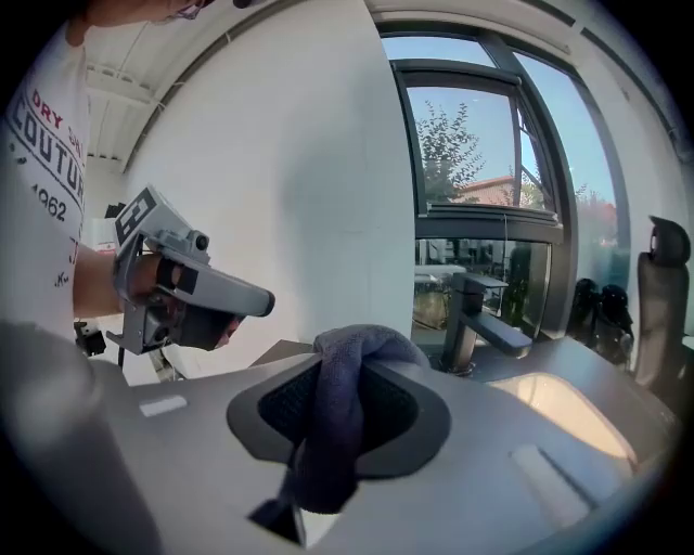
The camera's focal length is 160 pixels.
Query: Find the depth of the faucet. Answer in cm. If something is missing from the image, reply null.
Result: 21.3 cm.
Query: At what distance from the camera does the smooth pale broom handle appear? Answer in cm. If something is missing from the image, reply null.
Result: null
